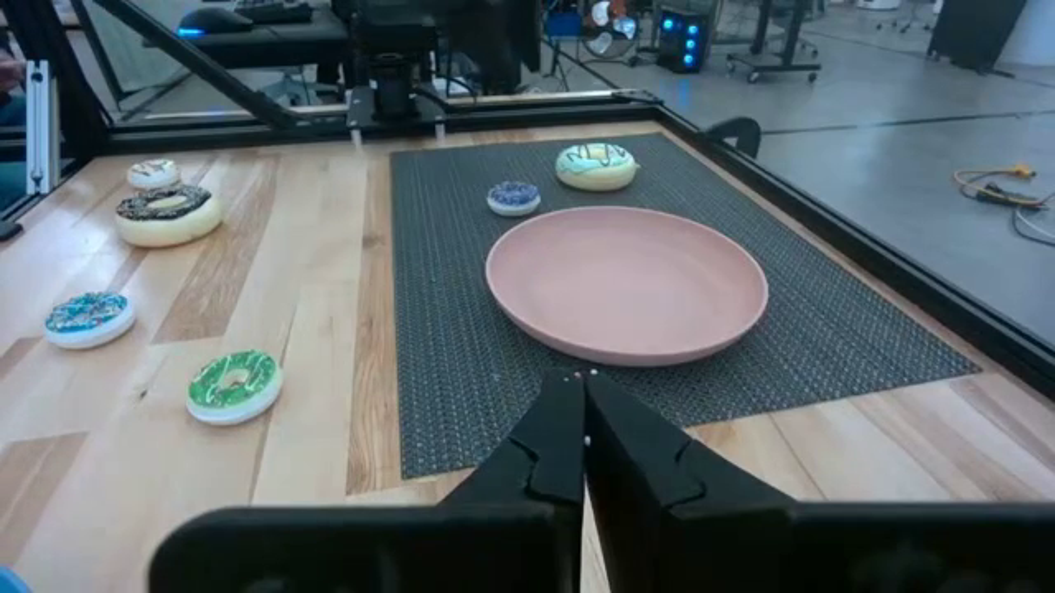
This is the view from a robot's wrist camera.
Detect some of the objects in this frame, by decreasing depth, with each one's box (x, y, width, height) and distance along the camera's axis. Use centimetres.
- computer tower: [656, 7, 53, 65], 353.2 cm
- white donut: [556, 143, 84, 48], 54.9 cm
- purple donut: [488, 181, 51, 27], 51.4 cm
- blue sprinkled donut: [486, 181, 55, 35], 50.8 cm
- white donut: [127, 158, 53, 33], 47.8 cm
- chocolate frosted donut: [117, 184, 94, 37], 47.0 cm
- white donut: [115, 184, 108, 63], 45.4 cm
- pink plate: [486, 206, 282, 161], 40.0 cm
- blue sprinkled donut: [45, 292, 82, 41], 35.1 cm
- white donut: [45, 293, 90, 56], 34.6 cm
- dark gray placemat: [391, 133, 585, 345], 33.0 cm
- green donut: [188, 351, 92, 59], 29.8 cm
- white donut: [186, 351, 98, 74], 29.5 cm

